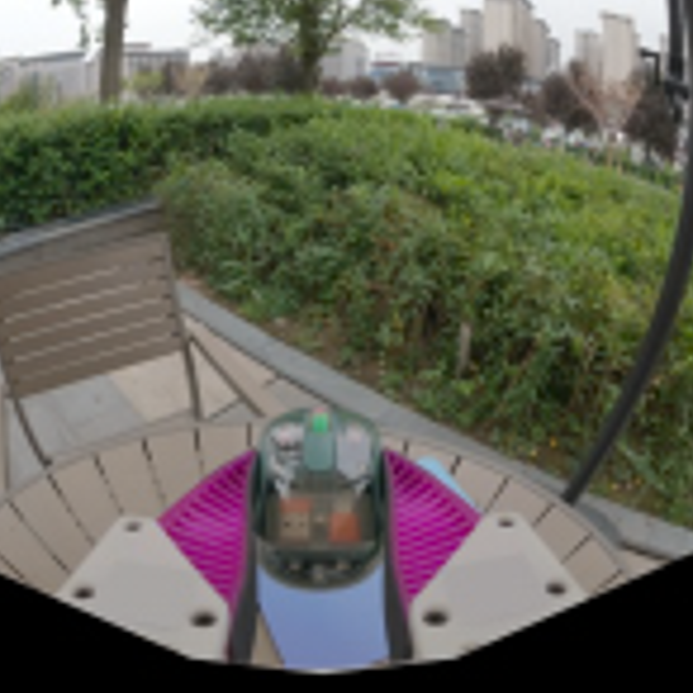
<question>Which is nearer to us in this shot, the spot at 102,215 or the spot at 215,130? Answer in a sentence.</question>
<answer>The spot at 102,215 and the spot at 215,130 differ in depth, and the closer of them is the spot at 102,215.</answer>
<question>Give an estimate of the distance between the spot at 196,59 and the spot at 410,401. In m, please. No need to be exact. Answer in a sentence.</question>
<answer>The 3D distance between the spot at 196,59 and the spot at 410,401 comes to 5.2m.</answer>
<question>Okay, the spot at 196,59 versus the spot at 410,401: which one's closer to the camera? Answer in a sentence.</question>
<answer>Of the spot at 196,59 and the spot at 410,401, the lower depth value goes to the spot at 410,401.</answer>
